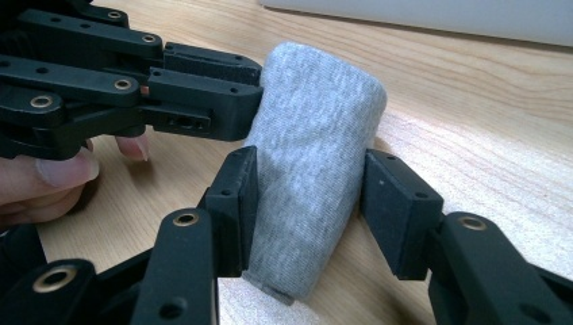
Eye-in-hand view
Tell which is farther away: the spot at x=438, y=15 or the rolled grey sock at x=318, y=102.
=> The spot at x=438, y=15.
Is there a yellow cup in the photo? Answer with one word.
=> No
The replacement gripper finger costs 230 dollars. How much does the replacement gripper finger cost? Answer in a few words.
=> 230 dollars
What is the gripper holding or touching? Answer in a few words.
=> A rolled grey fabric item
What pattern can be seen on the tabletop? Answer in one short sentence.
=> The tabletop has a light wood-grain pattern.
